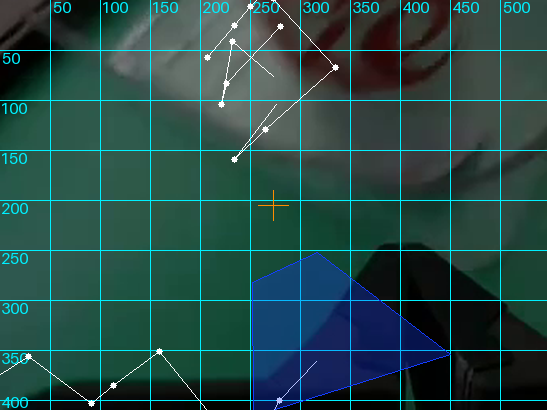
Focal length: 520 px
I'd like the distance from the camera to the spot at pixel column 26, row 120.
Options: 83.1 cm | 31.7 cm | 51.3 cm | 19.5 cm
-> 31.7 cm
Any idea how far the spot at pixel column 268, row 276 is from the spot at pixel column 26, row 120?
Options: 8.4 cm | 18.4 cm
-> 18.4 cm
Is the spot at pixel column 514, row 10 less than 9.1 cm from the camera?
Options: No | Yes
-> No
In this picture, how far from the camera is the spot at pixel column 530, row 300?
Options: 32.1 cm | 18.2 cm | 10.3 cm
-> 18.2 cm
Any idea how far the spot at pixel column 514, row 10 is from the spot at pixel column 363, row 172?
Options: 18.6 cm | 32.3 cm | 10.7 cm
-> 10.7 cm
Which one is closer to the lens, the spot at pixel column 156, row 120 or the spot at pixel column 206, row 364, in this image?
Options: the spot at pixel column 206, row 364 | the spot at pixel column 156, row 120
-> the spot at pixel column 206, row 364
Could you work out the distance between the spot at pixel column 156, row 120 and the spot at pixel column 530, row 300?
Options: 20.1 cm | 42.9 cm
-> 20.1 cm
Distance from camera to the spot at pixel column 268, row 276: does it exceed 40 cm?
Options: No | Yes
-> No
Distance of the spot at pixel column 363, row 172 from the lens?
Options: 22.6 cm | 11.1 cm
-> 22.6 cm
